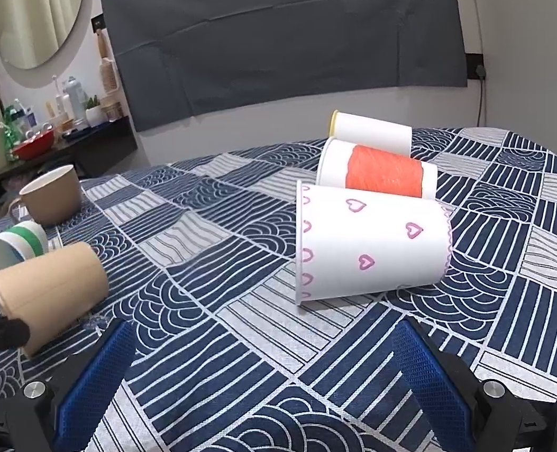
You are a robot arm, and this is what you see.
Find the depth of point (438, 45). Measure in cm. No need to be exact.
Approx. 83 cm
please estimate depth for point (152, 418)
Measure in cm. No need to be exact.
Approx. 14 cm
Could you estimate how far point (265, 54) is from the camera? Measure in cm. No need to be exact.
Approx. 91 cm
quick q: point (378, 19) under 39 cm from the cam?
No
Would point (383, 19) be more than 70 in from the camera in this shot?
No
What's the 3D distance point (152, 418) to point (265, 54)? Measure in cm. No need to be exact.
Approx. 99 cm
